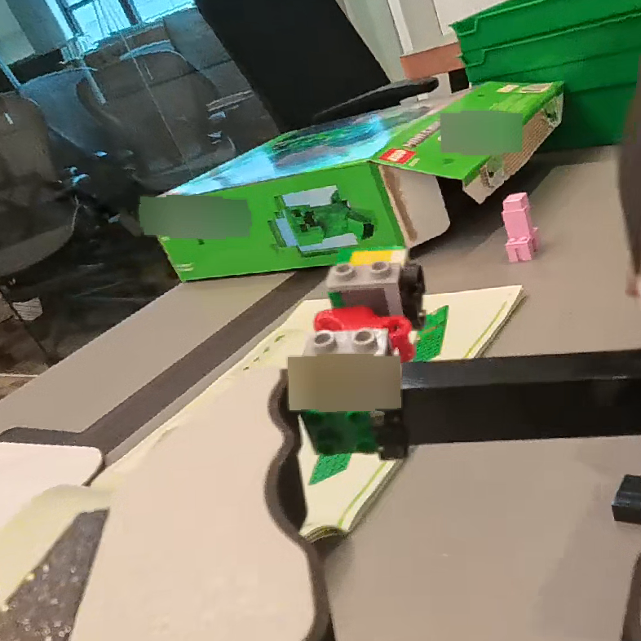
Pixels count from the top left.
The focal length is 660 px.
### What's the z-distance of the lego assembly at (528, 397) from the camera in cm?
roughly 11.5cm

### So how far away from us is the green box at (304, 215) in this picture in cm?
roughly 55.3cm

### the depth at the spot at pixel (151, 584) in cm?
roughly 8.1cm

